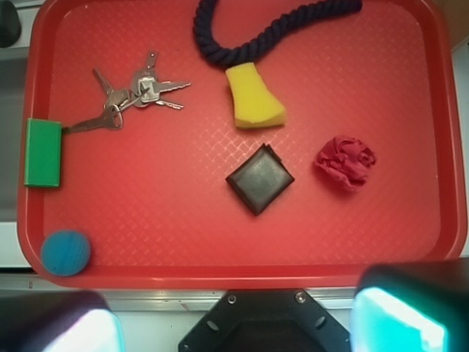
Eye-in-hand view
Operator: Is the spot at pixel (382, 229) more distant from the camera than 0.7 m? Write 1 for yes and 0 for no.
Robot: 0
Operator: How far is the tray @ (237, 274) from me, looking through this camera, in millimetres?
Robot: roughly 277 mm
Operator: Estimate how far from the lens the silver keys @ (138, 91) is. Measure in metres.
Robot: roughly 0.313 m
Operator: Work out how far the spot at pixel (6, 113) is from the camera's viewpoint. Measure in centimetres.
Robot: roughly 31.7 cm
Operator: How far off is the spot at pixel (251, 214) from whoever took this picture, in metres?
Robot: roughly 0.297 m
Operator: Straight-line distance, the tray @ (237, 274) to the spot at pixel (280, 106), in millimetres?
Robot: roughly 153 mm
